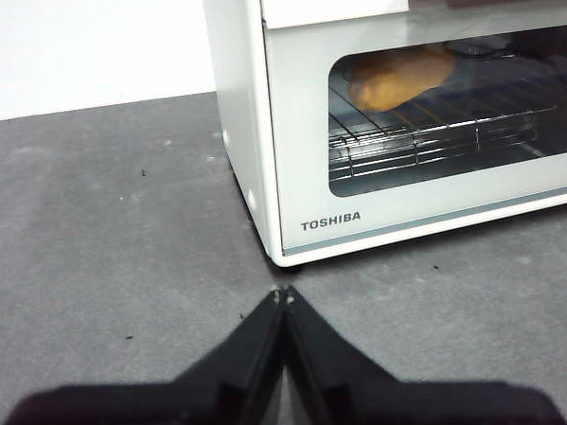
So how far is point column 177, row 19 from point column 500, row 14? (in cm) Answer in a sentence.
I get 52.6 cm.

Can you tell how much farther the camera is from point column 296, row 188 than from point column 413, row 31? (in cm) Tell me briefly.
By about 3.4 cm.

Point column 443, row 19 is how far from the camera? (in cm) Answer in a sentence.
That's 22.4 cm.

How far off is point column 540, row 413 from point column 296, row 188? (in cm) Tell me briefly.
~21.0 cm

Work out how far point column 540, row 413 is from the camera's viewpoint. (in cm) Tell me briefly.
Looks like 5.1 cm.

